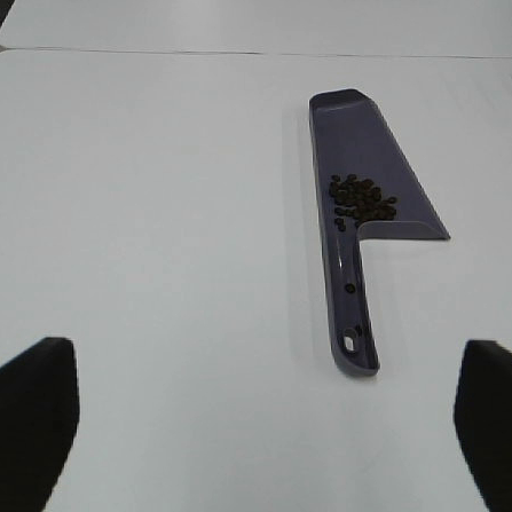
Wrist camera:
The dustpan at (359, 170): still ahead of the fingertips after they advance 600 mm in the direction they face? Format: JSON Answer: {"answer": false}
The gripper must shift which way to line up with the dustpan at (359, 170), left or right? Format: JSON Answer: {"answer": "right"}
